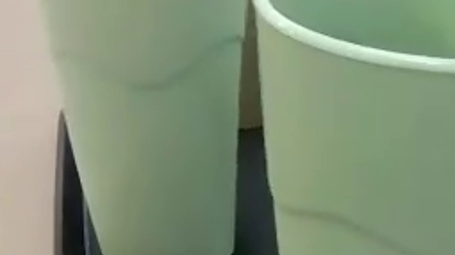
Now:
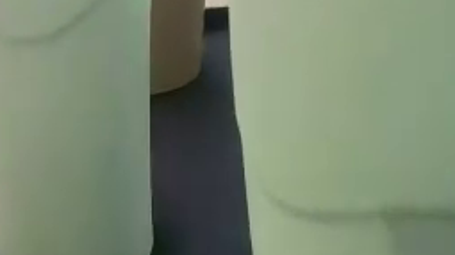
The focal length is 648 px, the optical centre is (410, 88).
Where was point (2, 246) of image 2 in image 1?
[112, 239]
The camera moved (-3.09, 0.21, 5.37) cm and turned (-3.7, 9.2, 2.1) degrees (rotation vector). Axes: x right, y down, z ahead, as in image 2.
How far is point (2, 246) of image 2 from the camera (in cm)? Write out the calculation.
Same point in image 1: (112, 239)
Lens distortion: too large to triangulate
Depth by eye ≈ 18.1 cm
